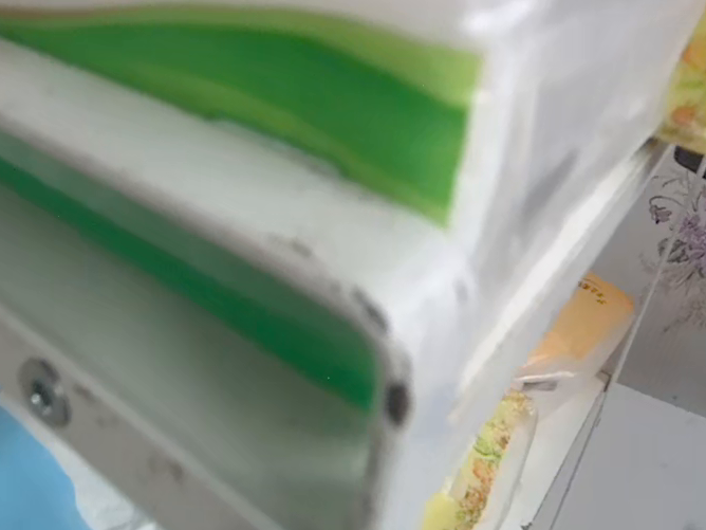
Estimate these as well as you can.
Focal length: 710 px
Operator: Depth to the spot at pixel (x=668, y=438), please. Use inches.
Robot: 23.2 in or so.
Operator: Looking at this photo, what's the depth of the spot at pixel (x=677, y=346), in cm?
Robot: I'd say 69.1 cm.
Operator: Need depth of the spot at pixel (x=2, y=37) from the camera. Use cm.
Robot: About 7.7 cm from the camera.
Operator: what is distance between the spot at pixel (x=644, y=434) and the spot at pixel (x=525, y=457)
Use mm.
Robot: approx 358 mm
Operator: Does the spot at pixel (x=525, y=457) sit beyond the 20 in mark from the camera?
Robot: No.
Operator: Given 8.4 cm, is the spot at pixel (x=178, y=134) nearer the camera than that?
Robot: Yes.
